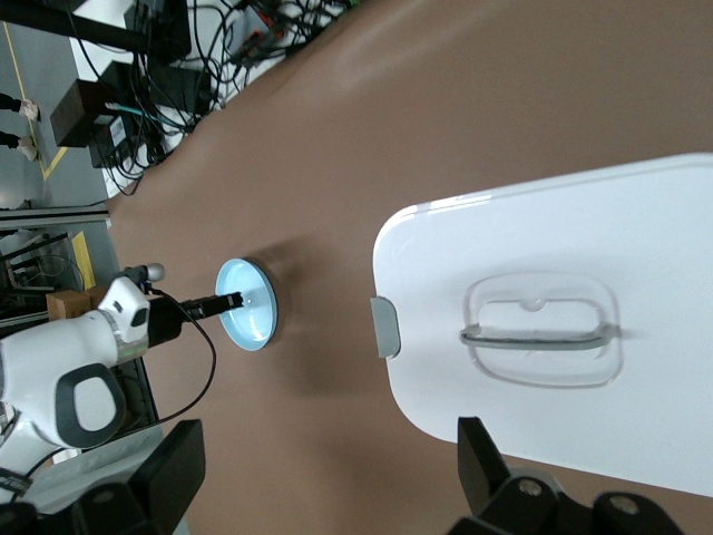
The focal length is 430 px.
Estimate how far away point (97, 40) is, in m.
0.843
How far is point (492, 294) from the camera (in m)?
0.379
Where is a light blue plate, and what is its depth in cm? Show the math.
Location: (251, 323)
Opposite edges: (240, 259), (254, 350)
Span in pixels = sqrt((254 - 240)**2 + (350 - 259)**2) = 92 px
Actual span ~ 18.6 cm
Depth = focal length * actual span / span in pixels = 430 * 18.6 / 92 = 86.9 cm
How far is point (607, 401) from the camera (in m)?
0.333
